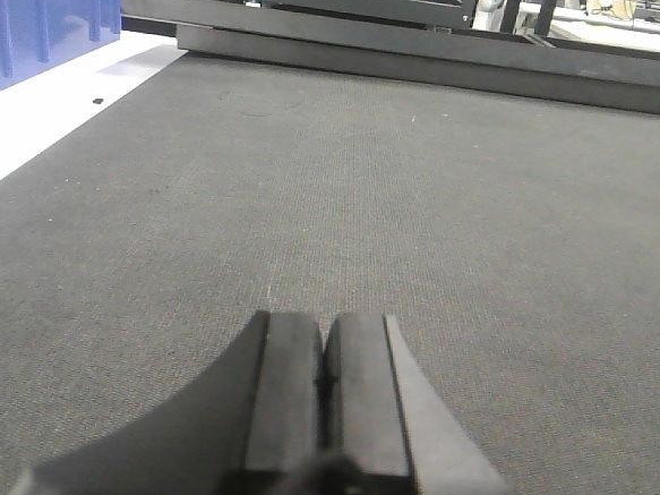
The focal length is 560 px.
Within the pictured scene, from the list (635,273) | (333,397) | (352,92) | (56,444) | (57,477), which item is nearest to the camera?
(57,477)

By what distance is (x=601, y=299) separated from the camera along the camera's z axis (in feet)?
1.333

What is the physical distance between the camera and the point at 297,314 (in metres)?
0.111

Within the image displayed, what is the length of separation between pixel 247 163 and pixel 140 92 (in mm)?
280

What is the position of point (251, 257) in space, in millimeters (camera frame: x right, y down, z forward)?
(-56, 7, 396)

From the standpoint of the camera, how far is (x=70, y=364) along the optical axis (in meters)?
0.281

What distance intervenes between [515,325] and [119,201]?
1.036 ft

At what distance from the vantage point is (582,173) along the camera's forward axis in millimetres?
649

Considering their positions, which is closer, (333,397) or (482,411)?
(333,397)

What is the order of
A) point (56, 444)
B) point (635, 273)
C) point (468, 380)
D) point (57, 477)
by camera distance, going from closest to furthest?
1. point (57, 477)
2. point (56, 444)
3. point (468, 380)
4. point (635, 273)

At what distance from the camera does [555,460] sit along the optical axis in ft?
0.879

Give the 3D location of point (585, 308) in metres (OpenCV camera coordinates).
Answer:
(0.175, 0.042, 0.392)

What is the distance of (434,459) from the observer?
0.075 meters

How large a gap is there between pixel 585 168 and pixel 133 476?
696mm

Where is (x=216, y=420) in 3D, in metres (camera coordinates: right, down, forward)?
(-0.016, 0.024, 0.077)

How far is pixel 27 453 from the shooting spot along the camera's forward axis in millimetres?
233

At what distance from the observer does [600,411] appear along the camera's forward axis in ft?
0.989

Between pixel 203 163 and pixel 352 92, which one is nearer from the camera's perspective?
pixel 203 163

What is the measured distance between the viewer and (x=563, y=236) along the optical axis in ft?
1.618

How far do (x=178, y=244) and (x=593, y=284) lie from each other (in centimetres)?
30.7

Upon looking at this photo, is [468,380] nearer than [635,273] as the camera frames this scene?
Yes

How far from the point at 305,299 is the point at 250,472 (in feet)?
0.947

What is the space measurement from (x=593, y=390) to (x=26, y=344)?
0.999ft
